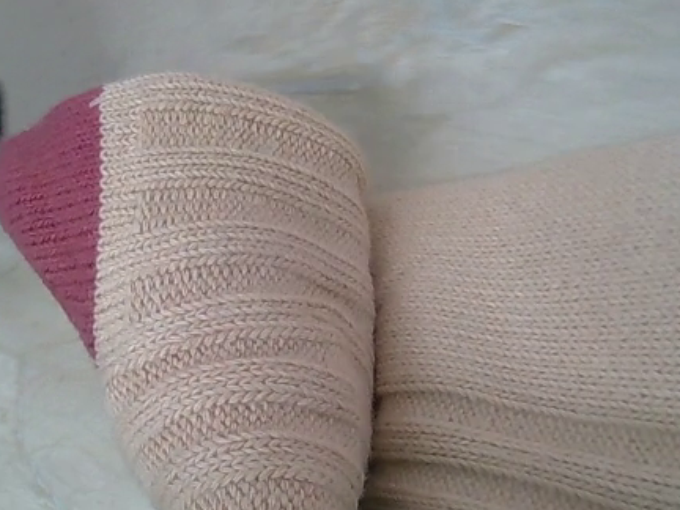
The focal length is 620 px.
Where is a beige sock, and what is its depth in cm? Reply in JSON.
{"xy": [241, 320], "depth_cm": 8.1}
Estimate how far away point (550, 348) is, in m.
0.089
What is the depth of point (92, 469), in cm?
15.0
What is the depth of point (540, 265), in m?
0.094
